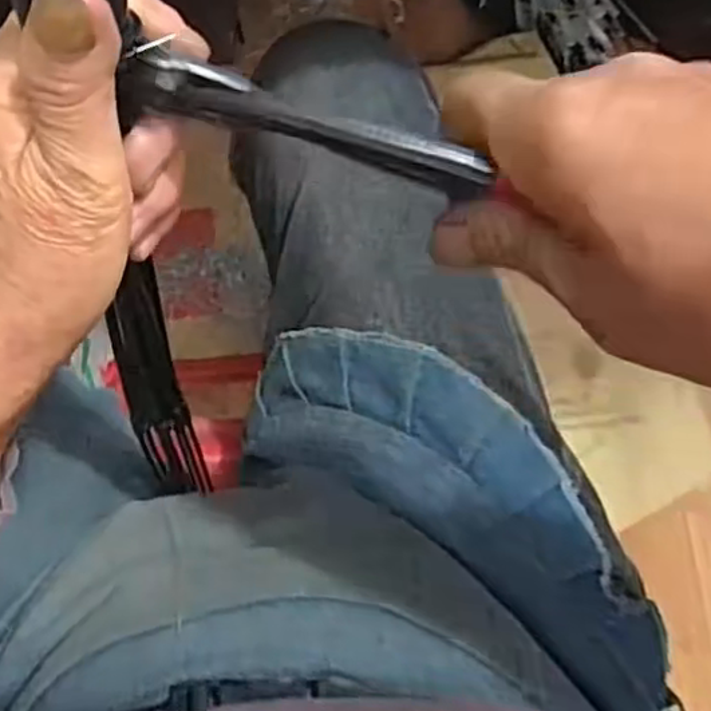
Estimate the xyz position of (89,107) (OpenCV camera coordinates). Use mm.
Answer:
(-67, -62, 195)

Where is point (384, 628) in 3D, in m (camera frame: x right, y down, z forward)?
(0.006, 0.099, 0.349)

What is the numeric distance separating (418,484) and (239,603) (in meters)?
0.145

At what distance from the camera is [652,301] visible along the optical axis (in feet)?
0.598

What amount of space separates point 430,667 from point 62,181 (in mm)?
236

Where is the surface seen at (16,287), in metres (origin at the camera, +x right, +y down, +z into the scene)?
(-0.093, -0.018, 0.216)

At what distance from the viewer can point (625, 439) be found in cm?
119.3

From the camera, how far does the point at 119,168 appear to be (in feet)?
0.691

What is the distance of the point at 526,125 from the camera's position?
0.192 meters

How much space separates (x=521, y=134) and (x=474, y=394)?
0.973 ft

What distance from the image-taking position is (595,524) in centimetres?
49.8

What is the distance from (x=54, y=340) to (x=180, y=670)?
0.532 ft

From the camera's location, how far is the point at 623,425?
1.192 m

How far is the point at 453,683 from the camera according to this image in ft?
1.154

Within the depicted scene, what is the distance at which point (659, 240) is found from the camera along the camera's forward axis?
0.177m

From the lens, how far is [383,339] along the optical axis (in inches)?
18.99
